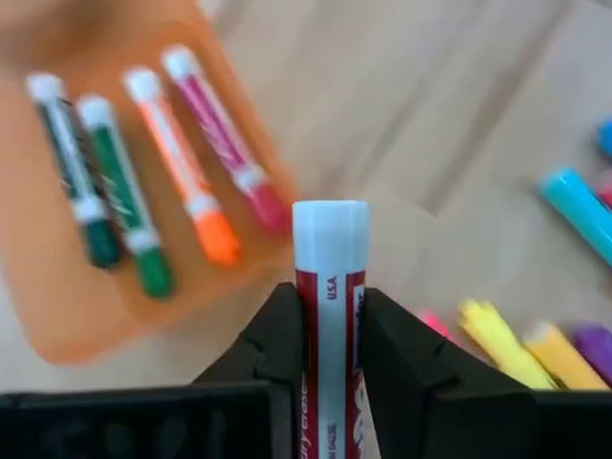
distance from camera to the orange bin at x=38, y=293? 0.238 m
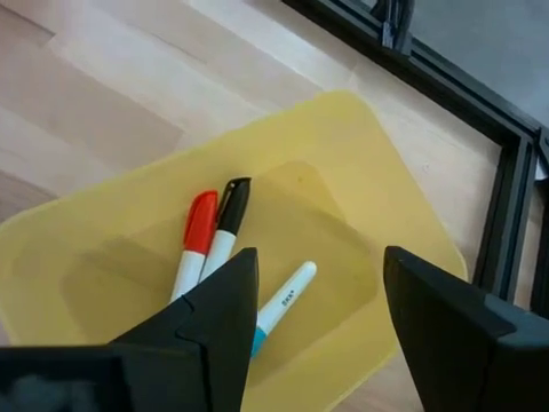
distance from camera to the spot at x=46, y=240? 0.201 m
